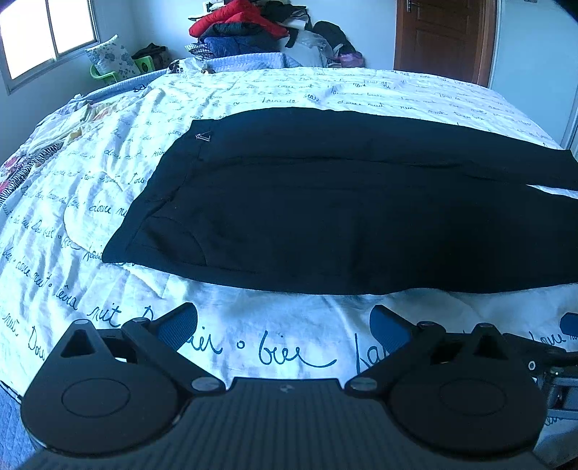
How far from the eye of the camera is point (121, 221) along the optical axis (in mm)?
282

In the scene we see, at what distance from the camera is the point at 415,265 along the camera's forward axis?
0.664 feet

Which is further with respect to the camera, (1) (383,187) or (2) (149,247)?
(1) (383,187)

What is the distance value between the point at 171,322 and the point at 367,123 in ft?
1.294

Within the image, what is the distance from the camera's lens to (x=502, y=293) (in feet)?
0.580

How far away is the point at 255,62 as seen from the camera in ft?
3.068

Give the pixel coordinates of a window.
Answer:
[47, 32]

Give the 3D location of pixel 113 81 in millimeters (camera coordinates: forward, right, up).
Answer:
(1571, -1406, 1309)

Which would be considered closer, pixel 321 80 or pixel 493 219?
pixel 493 219

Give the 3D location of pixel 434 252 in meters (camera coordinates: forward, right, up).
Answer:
(0.210, 0.126, -0.008)

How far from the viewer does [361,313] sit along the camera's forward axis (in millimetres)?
184

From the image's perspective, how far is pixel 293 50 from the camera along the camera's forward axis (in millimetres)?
1629

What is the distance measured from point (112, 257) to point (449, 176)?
15.34 inches

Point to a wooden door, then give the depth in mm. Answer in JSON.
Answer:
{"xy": [440, 36], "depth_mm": 1521}

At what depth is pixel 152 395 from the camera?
0.169 feet

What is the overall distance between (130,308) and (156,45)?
10.027ft

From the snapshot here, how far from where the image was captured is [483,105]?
1.594 ft

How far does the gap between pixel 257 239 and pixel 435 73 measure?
2539 millimetres

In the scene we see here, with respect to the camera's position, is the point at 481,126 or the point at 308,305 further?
the point at 481,126
